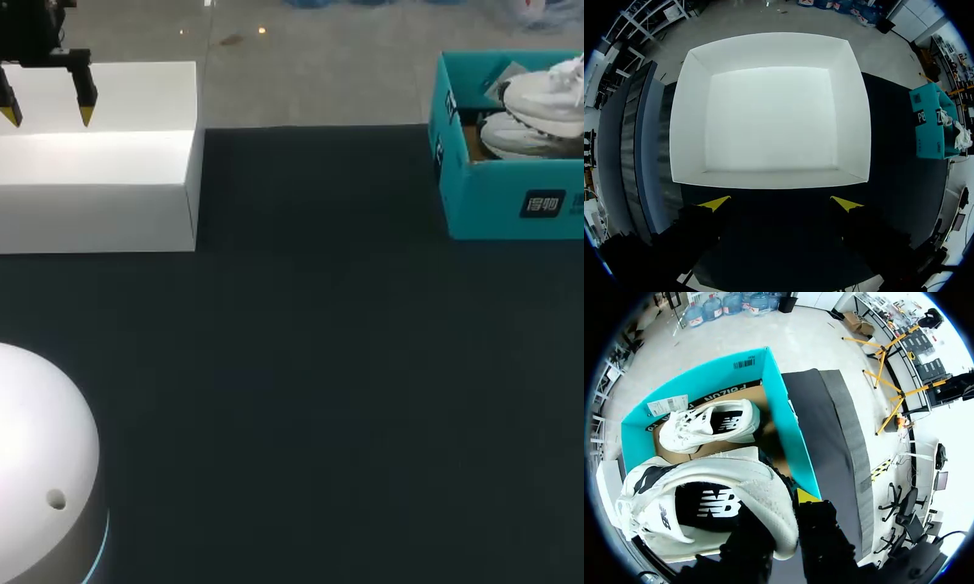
1. If I'm looking through this camera, how far away is the white box near <769, 111>? Use a full sentence.
In this image, the depth of the white box near <769, 111> is roughly 34.8 cm.
2. If I'm looking through this camera, how far away is the spot at <806, 110>? Use a full sentence.
In this image, the depth of the spot at <806, 110> is roughly 34.7 cm.
3. If I'm looking through this camera, how far away is the spot at <768, 190>? Use a full sentence.
In this image, the depth of the spot at <768, 190> is roughly 34.6 cm.
4. If I'm looking through this camera, how far away is the spot at <781, 178>? Use a full sentence.
In this image, the depth of the spot at <781, 178> is roughly 26.7 cm.
5. If I'm looking through this camera, how far away is the spot at <810, 100>? Use a full sentence.
In this image, the depth of the spot at <810, 100> is roughly 34.7 cm.
